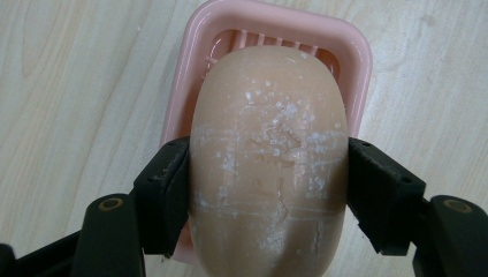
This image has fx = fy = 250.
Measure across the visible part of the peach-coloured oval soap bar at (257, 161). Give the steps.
Actual size ≈ 5.2 cm
Opposite edges: (190, 161), (347, 161)
Size in pixels = 347 - 190 = 157 px
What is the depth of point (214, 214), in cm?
7.7
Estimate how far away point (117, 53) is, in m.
0.142
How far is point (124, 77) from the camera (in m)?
0.142
